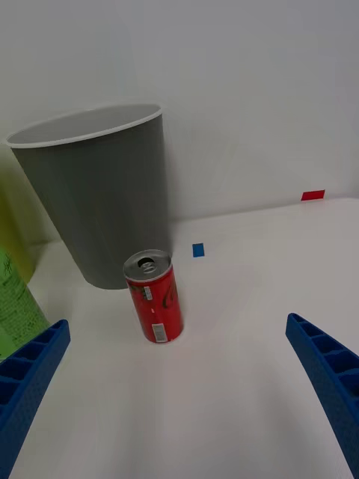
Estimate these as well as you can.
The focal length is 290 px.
the red can located at x=155, y=296 est. width: 0.049m
the red can located at x=155, y=296 max extent: 0.111m
more distant of the red can located at x=155, y=296 / the gray bin located at x=101, y=199: the gray bin
